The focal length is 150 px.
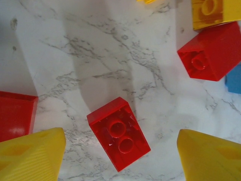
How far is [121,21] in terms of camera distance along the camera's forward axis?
4.69 inches

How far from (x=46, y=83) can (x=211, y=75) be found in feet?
0.432

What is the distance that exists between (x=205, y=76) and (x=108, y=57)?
8.6cm

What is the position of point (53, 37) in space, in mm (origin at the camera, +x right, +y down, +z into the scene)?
(-48, -38, 106)

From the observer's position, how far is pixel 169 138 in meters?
0.155

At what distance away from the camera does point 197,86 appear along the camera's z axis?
0.507 feet

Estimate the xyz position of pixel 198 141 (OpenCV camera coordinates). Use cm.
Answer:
(3.9, 2.5, 7.3)

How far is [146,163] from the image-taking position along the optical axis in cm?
15.2

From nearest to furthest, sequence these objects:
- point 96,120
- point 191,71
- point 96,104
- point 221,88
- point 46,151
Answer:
point 46,151
point 96,120
point 96,104
point 191,71
point 221,88

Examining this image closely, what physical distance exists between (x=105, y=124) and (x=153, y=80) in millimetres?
60

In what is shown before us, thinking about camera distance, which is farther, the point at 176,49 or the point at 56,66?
the point at 176,49

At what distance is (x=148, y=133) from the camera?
0.146 metres

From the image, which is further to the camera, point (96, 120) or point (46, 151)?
point (96, 120)

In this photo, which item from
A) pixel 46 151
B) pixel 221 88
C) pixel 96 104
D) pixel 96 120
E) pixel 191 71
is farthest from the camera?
pixel 221 88

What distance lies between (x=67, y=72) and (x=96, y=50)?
28mm

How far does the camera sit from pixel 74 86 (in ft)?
0.384

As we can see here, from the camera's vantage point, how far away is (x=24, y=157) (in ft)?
0.197

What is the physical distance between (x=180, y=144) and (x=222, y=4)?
106 millimetres

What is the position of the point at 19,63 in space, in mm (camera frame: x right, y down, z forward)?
(-71, -19, 103)

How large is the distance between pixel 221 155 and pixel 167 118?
8.8 centimetres

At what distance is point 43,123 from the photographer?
4.51 inches

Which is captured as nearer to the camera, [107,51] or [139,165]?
[107,51]

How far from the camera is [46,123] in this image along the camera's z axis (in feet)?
0.378
